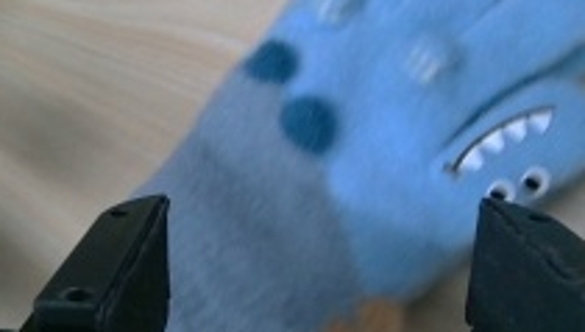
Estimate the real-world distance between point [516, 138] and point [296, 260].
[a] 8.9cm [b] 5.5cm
b

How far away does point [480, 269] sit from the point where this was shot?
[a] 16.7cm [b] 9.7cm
b

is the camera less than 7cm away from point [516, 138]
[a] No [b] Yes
a

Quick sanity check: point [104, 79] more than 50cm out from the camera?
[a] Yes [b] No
b

